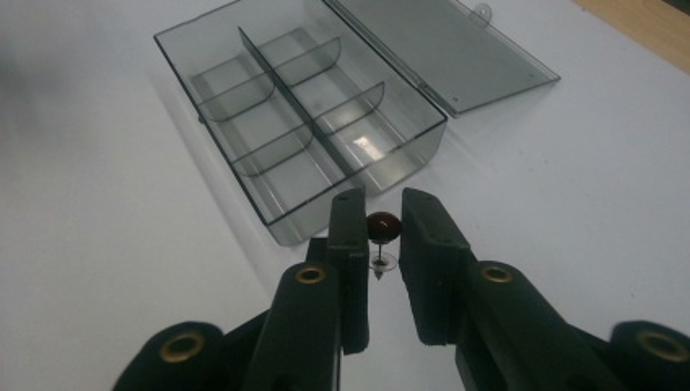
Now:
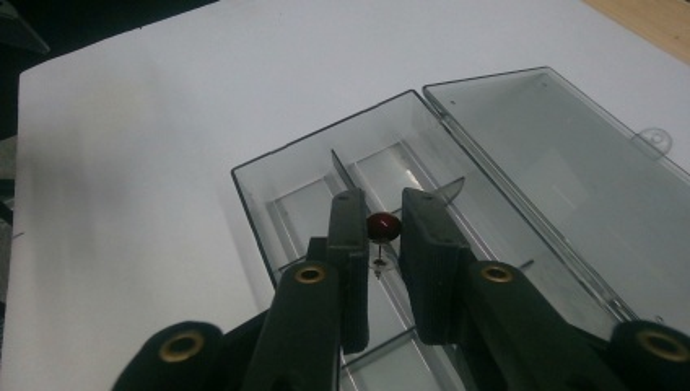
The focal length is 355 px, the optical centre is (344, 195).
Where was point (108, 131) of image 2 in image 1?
[39, 37]
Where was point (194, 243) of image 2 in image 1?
[131, 111]
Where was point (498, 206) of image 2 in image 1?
[359, 48]
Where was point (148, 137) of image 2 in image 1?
[80, 40]
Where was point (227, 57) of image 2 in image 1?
out of view
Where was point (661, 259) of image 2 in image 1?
[479, 88]
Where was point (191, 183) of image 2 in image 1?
[124, 71]
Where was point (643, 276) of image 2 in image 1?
[467, 98]
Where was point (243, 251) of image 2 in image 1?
[172, 112]
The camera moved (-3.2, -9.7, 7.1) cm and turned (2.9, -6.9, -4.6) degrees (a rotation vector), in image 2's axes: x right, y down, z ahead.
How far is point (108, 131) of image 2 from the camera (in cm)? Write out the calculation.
Match in image 1: (39, 37)
Lens distortion: small
With the camera's turn undone = (39, 37) rotated by (-2.9, 6.9, 4.6) degrees = (123, 51)
Parallax in y = 51 − 131 = -80 px
Pixels from centre = 51 − 195 = -144 px
Depth = (focal length × move down − pixels from centre × move ahead) ÷ parallax = (355 × (-9.7) − (-144) × 7.1) ÷ (-80) = (-3443.5 − (-1022.4)) ÷ (-80) = -2421.1 ÷ (-80) = 30.3 cm
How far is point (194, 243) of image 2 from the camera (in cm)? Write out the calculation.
Match in image 1: (131, 111)
Lens distortion: small
With the camera's turn undone = (131, 111) rotated by (-2.9, 6.9, 4.6) degrees = (193, 120)
Parallax in y = 120 − 243 = -123 px
Pixels from centre = 120 − 195 = -75 px
Depth = (focal length × move down − pixels from centre × move ahead) ÷ parallax = (355 × (-9.7) − (-75) × 7.1) ÷ (-123) = (-3443.5 − (-532.5)) ÷ (-123) = -2911 ÷ (-123) = 23.7 cm
